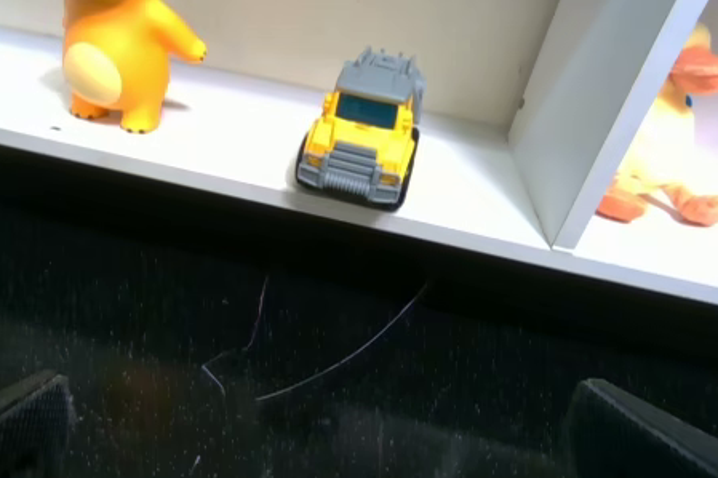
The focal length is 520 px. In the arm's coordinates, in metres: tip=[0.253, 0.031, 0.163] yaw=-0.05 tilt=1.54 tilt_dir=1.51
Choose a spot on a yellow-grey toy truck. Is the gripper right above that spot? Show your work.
Yellow-grey toy truck: pixel (366, 125)
Spot straight below the gripper: below the image
Error right in the image ≈ 0.027 m
Error up in the image ≈ 0.205 m
Image right, in the arm's axes = (cos(yaw), sin(yaw)) = (cos(-0.05), sin(-0.05)) = (0.999, -0.050)
Image up, in the arm's axes = (-sin(yaw), cos(yaw)) = (0.050, 0.999)
Move = error right · image right + error up · image up = 0.027 · (0.999, -0.050) + 0.205 · (0.050, 0.999) = (0.037, 0.203) m
New position = tip + move = (0.253, 0.031) + (0.037, 0.203) = (0.290, 0.234) m
Length of the move = √(0.037² + 0.203²) = 0.206 m
Lined up (within 0.02 m)? 0.206 ≥ 0.02, so no
